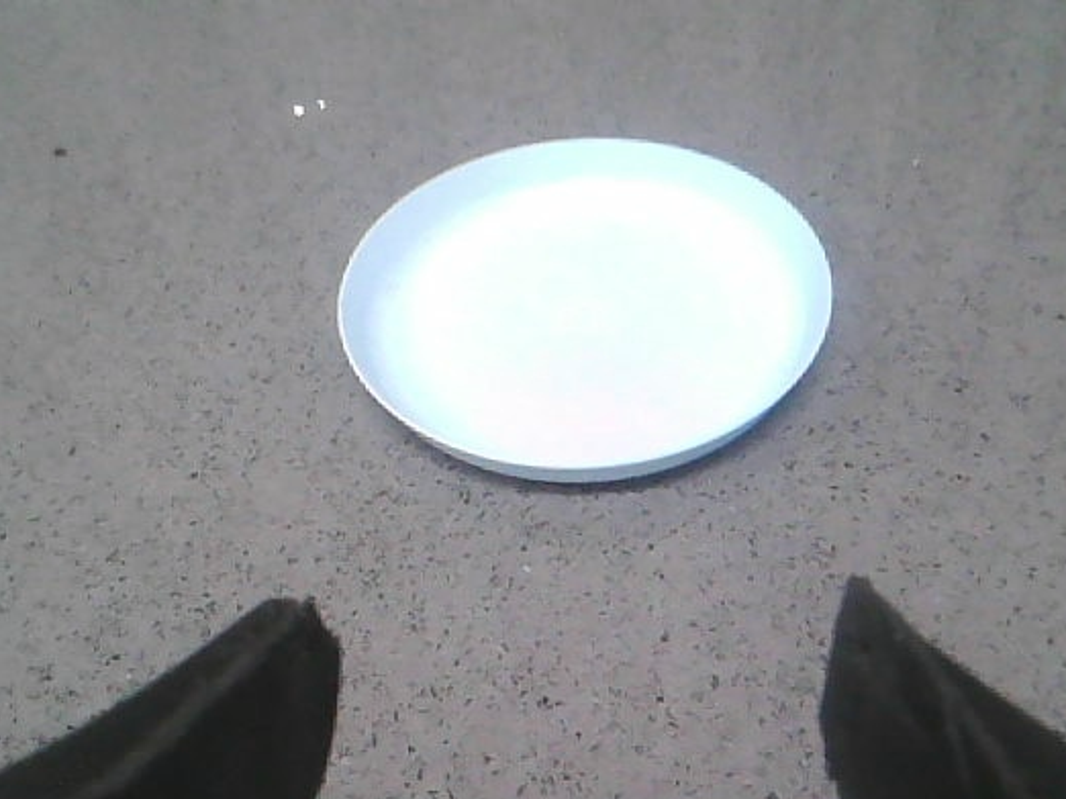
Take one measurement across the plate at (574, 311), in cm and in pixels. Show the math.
Real span ≈ 18.2 cm
Edges: (340, 310), (830, 310)
Apparent span = 830 − 340 = 490 px
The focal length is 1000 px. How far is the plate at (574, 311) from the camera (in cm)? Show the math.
Depth = focal length × real span / apparent span = 1000 × 18.2 / 490 = 37.1 cm
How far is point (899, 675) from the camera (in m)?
0.10
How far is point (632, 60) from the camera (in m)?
0.52
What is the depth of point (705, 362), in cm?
37.5
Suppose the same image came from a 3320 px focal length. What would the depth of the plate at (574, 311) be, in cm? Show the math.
Depth = focal length × real span / apparent span = 3320 × 18.2 / 490 = 123.3 cm
